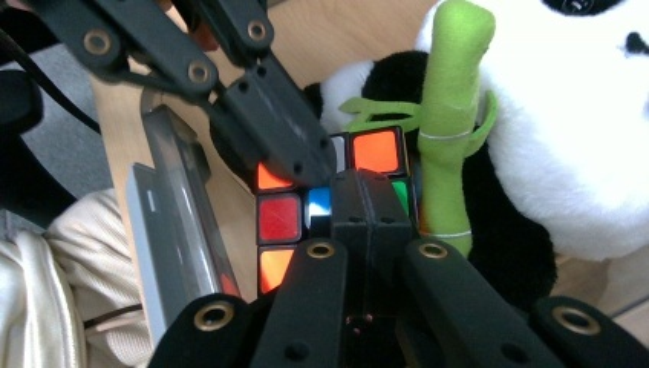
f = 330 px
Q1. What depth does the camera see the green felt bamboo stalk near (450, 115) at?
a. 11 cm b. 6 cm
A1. a

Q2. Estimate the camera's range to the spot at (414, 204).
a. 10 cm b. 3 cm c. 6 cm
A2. a

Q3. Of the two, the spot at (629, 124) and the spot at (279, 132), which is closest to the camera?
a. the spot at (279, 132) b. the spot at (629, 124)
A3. a

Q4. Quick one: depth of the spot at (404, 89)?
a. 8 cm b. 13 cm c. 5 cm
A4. b

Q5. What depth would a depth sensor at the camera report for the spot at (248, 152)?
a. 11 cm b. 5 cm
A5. a

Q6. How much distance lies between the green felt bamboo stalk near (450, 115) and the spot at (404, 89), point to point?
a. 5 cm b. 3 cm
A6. b

